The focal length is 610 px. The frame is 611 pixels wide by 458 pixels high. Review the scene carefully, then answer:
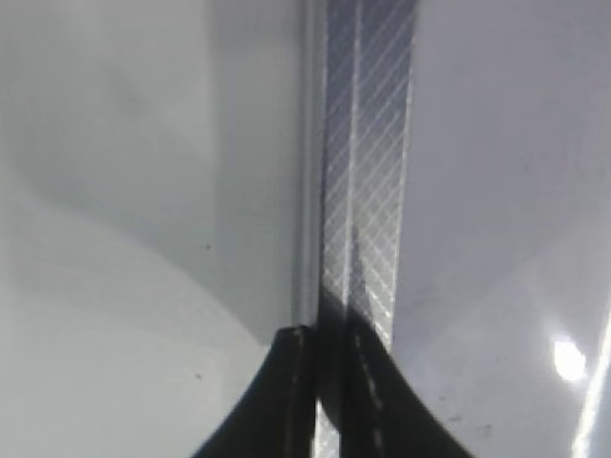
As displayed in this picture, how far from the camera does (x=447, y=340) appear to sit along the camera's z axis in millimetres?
133

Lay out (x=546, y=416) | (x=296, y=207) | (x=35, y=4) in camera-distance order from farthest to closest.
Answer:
(x=546, y=416) > (x=296, y=207) > (x=35, y=4)

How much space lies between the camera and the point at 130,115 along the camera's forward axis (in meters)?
0.108

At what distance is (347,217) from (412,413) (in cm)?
4.2

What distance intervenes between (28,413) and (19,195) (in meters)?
0.047

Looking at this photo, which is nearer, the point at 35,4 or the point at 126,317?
the point at 35,4

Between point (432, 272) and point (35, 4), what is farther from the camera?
point (432, 272)

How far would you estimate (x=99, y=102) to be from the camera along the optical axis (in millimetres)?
106

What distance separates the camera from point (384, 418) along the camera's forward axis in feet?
0.279

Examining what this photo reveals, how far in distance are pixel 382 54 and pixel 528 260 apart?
55 mm

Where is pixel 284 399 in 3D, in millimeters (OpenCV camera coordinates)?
(-3, 25, 90)

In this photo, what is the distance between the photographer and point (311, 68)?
0.108m

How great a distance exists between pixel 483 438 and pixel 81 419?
3.52 inches

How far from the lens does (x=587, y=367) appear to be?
0.144 metres

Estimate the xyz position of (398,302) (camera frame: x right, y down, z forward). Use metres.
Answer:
(0.019, 0.015, 0.127)

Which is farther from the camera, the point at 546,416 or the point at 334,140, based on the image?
the point at 546,416

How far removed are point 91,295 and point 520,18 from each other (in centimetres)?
9.5

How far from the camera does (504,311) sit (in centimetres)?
13.3

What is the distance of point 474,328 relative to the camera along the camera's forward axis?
0.437ft

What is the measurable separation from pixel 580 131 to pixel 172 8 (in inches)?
3.16

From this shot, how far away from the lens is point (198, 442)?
0.138 m

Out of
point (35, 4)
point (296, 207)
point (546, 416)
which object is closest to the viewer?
point (35, 4)

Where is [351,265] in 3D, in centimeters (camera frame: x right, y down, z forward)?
(0.9, 0.7, 12.0)
